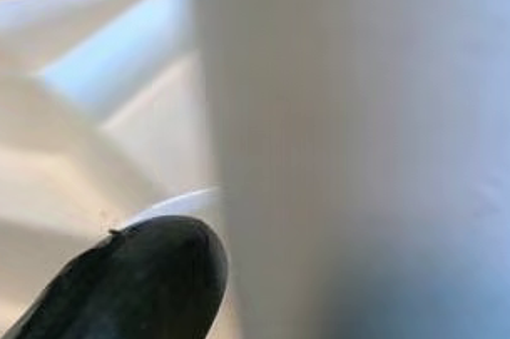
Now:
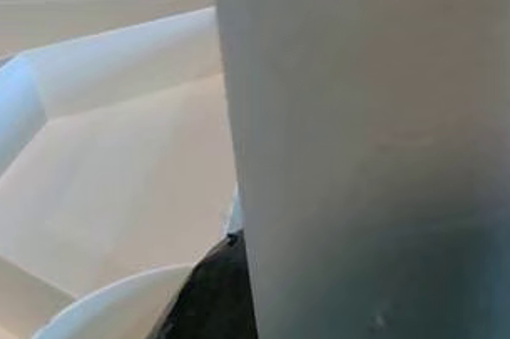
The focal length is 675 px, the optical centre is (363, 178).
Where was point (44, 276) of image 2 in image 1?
[159, 179]
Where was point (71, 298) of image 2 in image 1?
[174, 201]
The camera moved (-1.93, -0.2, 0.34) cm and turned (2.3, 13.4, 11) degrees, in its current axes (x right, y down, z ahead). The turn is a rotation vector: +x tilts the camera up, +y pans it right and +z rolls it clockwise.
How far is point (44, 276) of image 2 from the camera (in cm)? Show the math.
Same point in image 1: (159, 179)
Lens distortion: small
Corrected for the turn = (159, 179) rotated by (-2.3, -13.4, -11) degrees = (-22, 267)
Shift in x = -22 - 44 = -66 px
Pixels from centre = -22 - 363 = -385 px
Depth = (focal length · move right - pixels from centre · move ahead) / shift = (675 · (-1.93) - (-385) · 0.34) / (-66) = (-1302.75 - (-130.9)) / (-66) = -1171.85 / (-66) = 17.8 cm
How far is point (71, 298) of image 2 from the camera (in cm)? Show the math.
Same point in image 1: (174, 201)
Lens distortion: small
Corrected for the turn = (174, 201) rotated by (-2.3, -13.4, -11) degrees = (0, 287)
Shift in x = 0 - 71 = -71 px
Pixels from centre = 0 - 363 = -363 px
Depth = (focal length · move right - pixels from centre · move ahead) / shift = (675 · (-1.93) - (-363) · 0.34) / (-71) = (-1302.75 - (-123.42)) / (-71) = -1179.33 / (-71) = 16.6 cm
